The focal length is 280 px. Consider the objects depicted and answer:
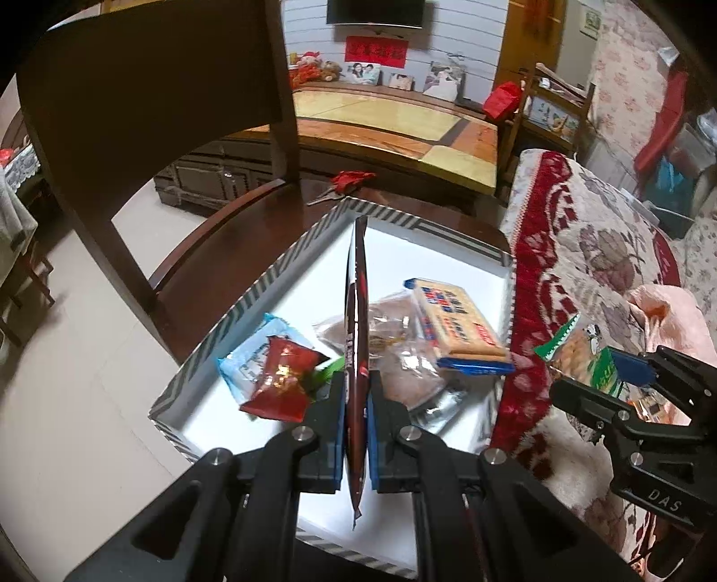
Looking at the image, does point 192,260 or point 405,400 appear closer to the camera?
point 405,400

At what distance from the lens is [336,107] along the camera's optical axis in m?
0.763

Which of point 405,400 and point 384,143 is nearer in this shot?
point 405,400

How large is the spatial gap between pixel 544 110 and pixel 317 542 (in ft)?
5.439

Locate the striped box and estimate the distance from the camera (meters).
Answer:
(268, 273), 0.244 meters

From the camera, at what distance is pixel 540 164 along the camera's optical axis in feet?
1.491

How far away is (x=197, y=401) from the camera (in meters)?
0.195

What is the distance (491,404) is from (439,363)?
0.061m

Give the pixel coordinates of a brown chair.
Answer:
[134, 112]

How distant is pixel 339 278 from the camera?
290 millimetres

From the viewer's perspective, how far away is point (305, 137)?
0.555m

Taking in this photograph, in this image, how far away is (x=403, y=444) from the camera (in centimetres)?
7.4

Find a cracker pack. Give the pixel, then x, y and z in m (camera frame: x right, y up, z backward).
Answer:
(456, 323), at (0.080, -0.011, -0.206)

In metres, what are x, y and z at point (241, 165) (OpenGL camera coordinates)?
(-0.362, 0.459, -0.740)

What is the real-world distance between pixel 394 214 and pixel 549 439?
12.14 inches

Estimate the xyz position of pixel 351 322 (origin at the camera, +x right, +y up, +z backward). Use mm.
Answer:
(-2, -6, -119)

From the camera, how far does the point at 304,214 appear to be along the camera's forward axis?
1.213 ft

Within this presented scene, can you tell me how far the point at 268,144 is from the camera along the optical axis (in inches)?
25.19

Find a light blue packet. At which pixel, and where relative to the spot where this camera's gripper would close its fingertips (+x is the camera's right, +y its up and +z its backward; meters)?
[251,358], offset (-0.075, -0.002, -0.059)

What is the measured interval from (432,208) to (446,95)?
1658mm

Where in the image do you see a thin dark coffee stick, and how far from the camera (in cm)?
[356,313], 11.9 cm

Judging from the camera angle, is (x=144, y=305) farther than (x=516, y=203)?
No

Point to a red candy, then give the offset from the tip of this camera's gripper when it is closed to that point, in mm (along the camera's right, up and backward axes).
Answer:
(282, 381), offset (-45, -10, -32)
